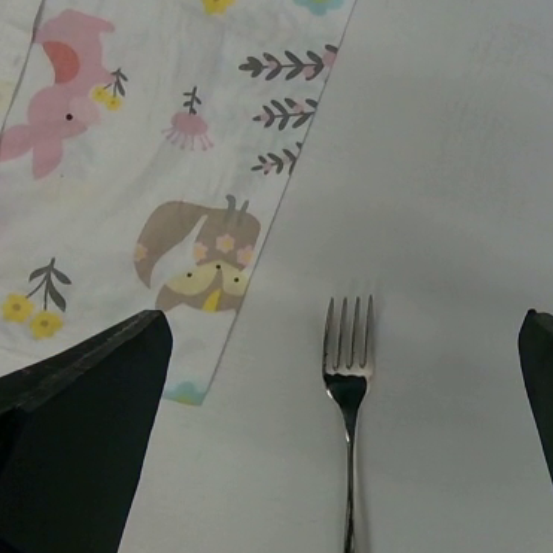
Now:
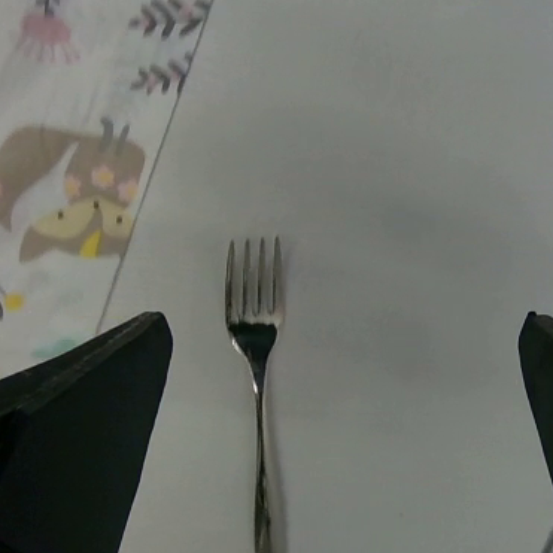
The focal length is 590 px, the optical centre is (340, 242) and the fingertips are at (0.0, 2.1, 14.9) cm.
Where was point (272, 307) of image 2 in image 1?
[363, 361]
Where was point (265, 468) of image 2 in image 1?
[354, 520]
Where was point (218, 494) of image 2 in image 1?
[310, 544]
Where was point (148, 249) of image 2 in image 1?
[259, 306]
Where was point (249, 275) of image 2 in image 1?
[344, 329]
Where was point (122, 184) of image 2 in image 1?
[241, 249]
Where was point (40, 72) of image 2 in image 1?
[183, 158]
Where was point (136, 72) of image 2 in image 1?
[256, 157]
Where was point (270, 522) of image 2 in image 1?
out of view
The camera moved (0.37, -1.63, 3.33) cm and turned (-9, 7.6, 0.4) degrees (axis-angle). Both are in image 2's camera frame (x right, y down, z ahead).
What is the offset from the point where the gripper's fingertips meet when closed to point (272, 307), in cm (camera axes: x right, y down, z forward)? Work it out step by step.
In image 1: (363, 361)
Lens distortion: small
With the camera's turn undone = (363, 361) rotated by (9, -7.6, -0.4) degrees = (285, 267)
Shift in y = 267 - 307 = -40 px
Pixels from centre = 267 - 242 = 25 px
Depth = (focal length · move down - pixels from centre · move ahead) / shift = (590 · (-1.63) - 25 · 3.33) / (-40) = (-961.7 - 83.25) / (-40) = -1044.95 / (-40) = 26.1 cm
Right of the camera = (x - centre x) · depth / focal length = (272 - 340) · 26.1 / 590 = -3.0 cm
Down from the camera = (y - centre y) · depth / focal length = (307 - 242) · 26.1 / 590 = 2.9 cm
From the fingertips = (right, down, depth) - fingertips = (-3.0, 2.9, 26.1) - (0.0, 2.1, 14.9) = (-3.0, 0.8, 11.2) cm
Would closing now pinch that exact spot? no
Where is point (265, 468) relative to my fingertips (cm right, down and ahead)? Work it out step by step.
In image 1: (354, 520)
Lens distortion: small
With the camera's turn undone = (354, 520) rotated by (9, -7.6, -0.4) degrees = (278, 415)
Shift in y = 415 - 468 = -53 px
Pixels from centre = 415 - 242 = 173 px
Depth = (focal length · move down - pixels from centre · move ahead) / shift = (590 · (-1.63) - 173 · 3.33) / (-53) = (-961.7 - 576.09) / (-53) = -1537.79 / (-53) = 29.0 cm
Right of the camera = (x - centre x) · depth / focal length = (265 - 340) · 29.0 / 590 = -3.7 cm
Down from the camera = (y - centre y) · depth / focal length = (468 - 242) · 29.0 / 590 = 11.1 cm
From the fingertips = (right, down, depth) - fingertips = (-3.7, 11.1, 29.0) - (0.0, 2.1, 14.9) = (-3.7, 9.0, 14.1) cm
Would closing now pinch that exact spot? no
